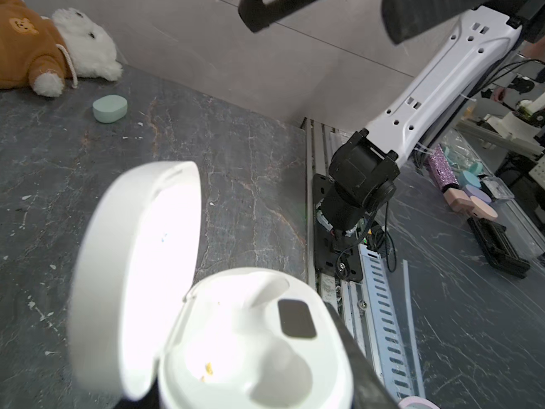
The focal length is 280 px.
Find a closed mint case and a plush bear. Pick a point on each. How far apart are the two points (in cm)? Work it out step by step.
Closed mint case: at (109, 108), depth ≈ 47.2 cm
Plush bear: at (1, 46), depth ≈ 42.2 cm
Difference across the image ≈ 15.9 cm
Depth difference = 47.2 - 42.2 = 5.0 cm
Straight-line distance = sqrt(difference across the image^2 + depth difference^2) = sqrt(15.9^2 + 5.0^2) = 16.7 cm
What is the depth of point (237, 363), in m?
0.061
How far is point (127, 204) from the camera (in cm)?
6.2
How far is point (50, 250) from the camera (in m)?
0.305
